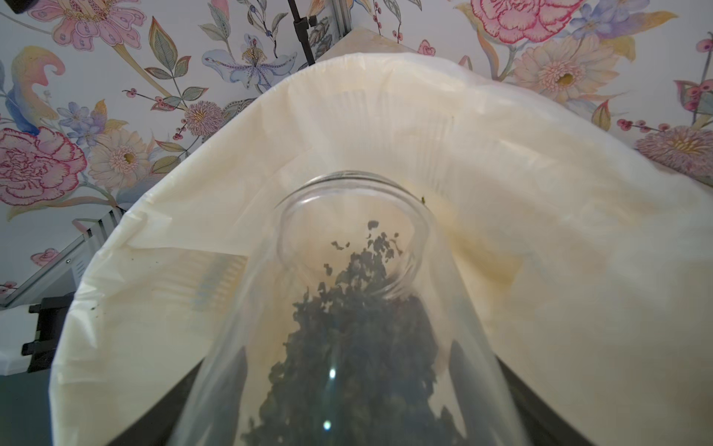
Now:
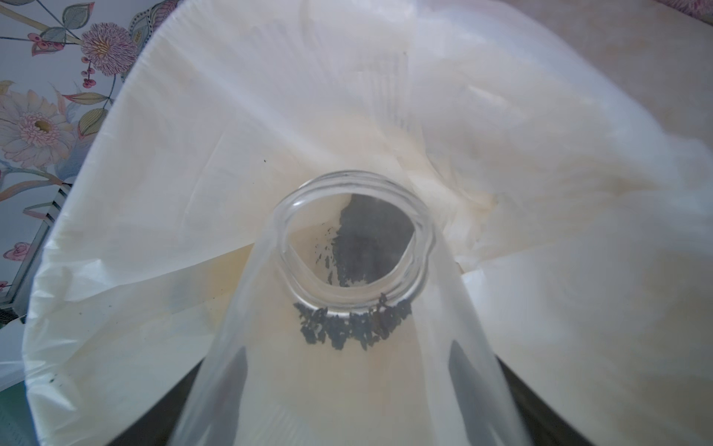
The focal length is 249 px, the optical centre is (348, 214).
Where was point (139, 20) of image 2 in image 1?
[232, 105]
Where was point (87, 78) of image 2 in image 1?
[178, 133]
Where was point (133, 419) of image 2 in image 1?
[130, 381]
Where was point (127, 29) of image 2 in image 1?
[222, 109]
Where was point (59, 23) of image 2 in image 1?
[179, 95]
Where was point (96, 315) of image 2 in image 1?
[144, 268]
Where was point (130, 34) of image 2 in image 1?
[222, 112]
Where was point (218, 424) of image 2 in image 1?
moved
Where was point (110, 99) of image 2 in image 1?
[187, 152]
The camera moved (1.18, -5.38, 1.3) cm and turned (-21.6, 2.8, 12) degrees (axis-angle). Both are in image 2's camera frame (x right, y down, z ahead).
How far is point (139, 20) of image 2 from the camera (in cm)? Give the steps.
In image 1: (232, 105)
Lens distortion: small, but non-square pixels can throw off triangulation
Depth by eye: about 49.2 cm
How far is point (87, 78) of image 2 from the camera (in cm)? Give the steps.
In image 1: (178, 133)
Lens distortion: small, but non-square pixels can throw off triangulation
Depth by eye: about 48.1 cm
